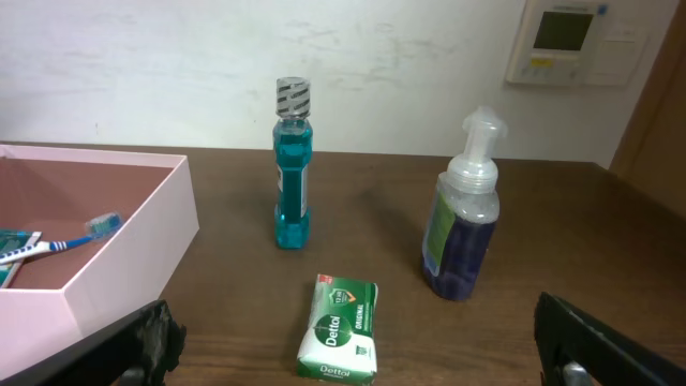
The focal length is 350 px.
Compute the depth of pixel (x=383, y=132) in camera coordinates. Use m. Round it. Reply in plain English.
The range from the camera to pixel (x=383, y=132) is 0.62 m.
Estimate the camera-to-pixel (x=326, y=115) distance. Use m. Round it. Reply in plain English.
From where the picture was taken, pixel (x=326, y=115) is about 0.60 m away.
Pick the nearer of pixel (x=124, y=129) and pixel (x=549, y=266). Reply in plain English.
Checking pixel (x=124, y=129) against pixel (x=549, y=266), the one with less depth is pixel (x=549, y=266).
